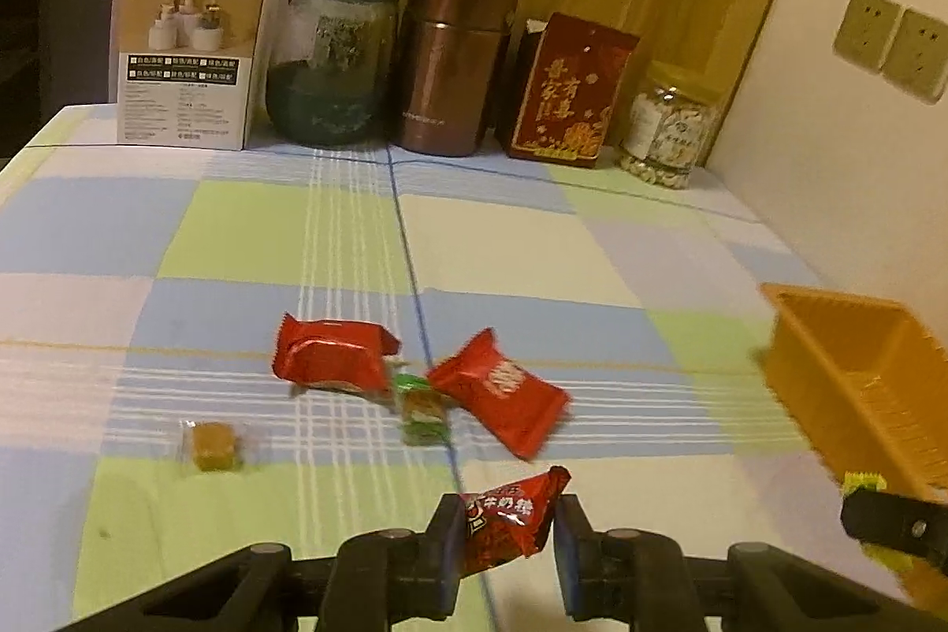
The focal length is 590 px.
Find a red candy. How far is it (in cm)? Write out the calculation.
Location: (512, 401)
Edges: (457, 354), (550, 430)
Apparent size = √((550 − 457)² + (430 − 354)²) = 120 px
Real size ≈ 6.2 cm
Distance = focal length × real size / apparent size = 590 × 6.2 / 120 = 30.5 cm
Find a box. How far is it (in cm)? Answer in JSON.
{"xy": [569, 67], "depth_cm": 55.3}
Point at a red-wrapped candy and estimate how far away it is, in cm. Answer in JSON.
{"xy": [508, 518], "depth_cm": 14.1}
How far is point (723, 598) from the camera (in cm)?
9.3
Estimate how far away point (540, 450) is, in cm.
30.7
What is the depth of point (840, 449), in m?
0.334
